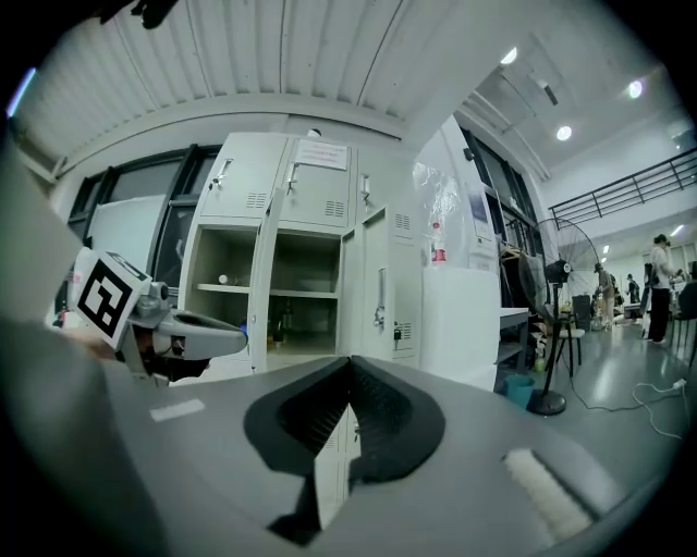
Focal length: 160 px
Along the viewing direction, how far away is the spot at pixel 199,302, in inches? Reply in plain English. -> It's roughly 20 inches from the lens.
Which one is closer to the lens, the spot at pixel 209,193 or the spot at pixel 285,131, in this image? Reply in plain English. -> Should be the spot at pixel 209,193.
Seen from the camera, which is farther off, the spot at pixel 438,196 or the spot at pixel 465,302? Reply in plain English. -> That would be the spot at pixel 438,196.
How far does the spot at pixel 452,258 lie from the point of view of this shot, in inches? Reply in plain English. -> It's 31 inches away.
